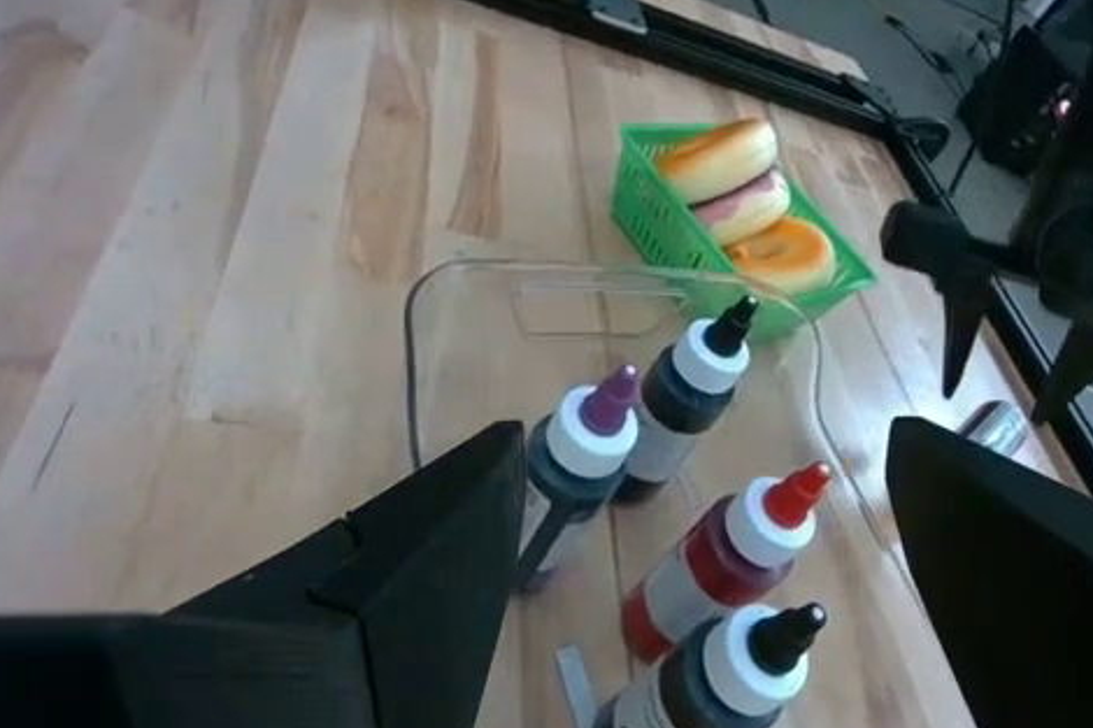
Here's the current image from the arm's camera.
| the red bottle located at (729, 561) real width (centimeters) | 3.2 |
